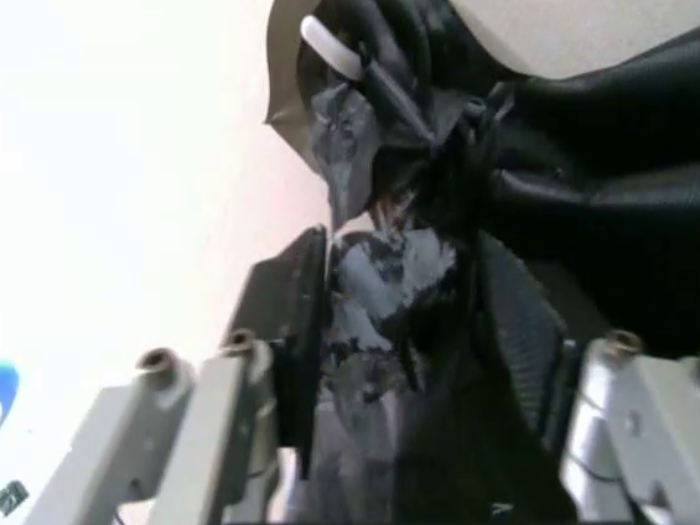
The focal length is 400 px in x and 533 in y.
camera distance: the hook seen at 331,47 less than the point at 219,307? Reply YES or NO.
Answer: YES
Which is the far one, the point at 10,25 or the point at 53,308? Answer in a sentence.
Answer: That's the point at 53,308.
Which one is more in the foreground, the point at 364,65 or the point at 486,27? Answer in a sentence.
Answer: I'd say the point at 364,65.
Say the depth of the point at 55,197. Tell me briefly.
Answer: 0.339m or so.
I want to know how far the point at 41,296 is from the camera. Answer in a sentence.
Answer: I'd estimate 0.412m.
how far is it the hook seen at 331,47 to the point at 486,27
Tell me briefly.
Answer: About 0.069m, straight-line.
